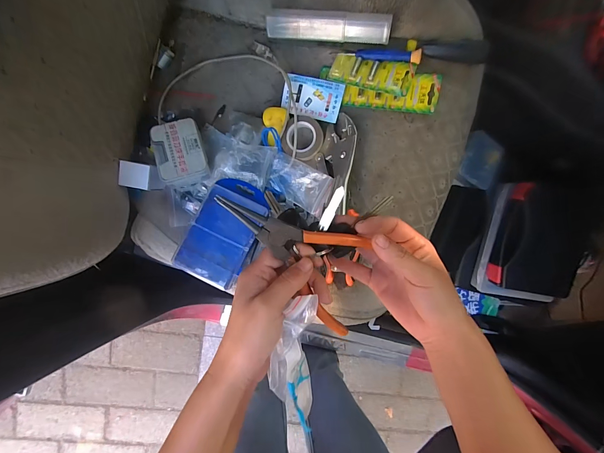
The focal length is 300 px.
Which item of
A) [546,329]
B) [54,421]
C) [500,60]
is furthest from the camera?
[54,421]

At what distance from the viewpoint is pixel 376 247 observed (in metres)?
0.25

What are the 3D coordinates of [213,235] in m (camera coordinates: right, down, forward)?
(-0.125, 0.013, 0.424)

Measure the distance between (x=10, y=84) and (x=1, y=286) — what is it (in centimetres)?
18.6

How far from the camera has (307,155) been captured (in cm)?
44.4

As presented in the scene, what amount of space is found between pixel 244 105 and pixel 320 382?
0.54 m

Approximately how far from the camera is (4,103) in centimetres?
27.9

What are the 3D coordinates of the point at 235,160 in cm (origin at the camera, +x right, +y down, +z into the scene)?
(-9.7, -9.7, 44.2)

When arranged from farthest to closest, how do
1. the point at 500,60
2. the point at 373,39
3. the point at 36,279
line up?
the point at 500,60, the point at 373,39, the point at 36,279

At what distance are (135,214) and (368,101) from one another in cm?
39.6

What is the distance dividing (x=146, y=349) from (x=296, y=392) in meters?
1.05

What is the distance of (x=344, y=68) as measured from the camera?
1.396ft

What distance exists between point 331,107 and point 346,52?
0.08m

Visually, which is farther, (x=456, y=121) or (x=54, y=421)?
(x=54, y=421)

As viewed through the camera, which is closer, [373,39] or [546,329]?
[373,39]

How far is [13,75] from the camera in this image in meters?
0.28

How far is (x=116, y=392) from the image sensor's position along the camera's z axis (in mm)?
1039

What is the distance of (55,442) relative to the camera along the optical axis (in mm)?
1050

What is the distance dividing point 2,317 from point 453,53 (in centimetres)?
68.3

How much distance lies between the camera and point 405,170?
1.427 ft

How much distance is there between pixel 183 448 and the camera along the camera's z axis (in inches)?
8.30

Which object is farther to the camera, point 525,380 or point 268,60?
point 525,380

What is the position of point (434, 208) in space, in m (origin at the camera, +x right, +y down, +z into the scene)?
(0.198, -0.026, 0.451)
